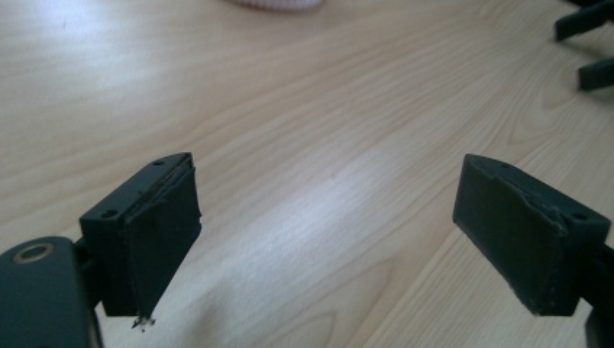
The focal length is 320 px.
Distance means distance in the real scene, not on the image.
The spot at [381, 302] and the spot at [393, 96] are 151 mm apart.
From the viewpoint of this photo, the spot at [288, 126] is 194 mm away.
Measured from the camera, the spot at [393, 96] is 232 mm away.
